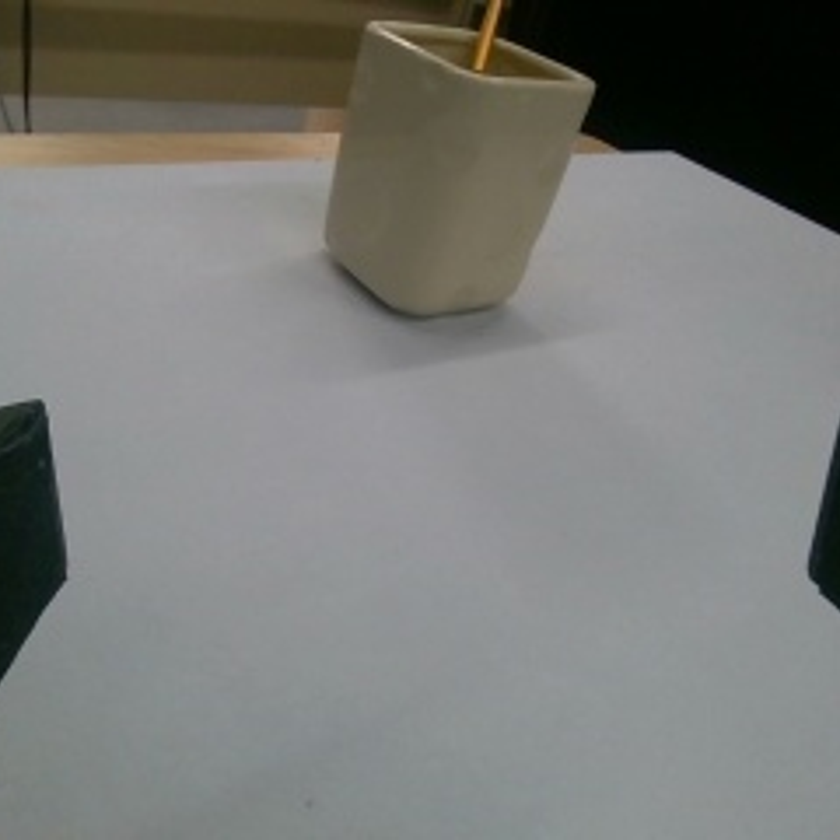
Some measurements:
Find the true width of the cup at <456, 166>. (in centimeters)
9.6 centimeters
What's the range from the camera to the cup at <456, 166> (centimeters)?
29.9 centimeters
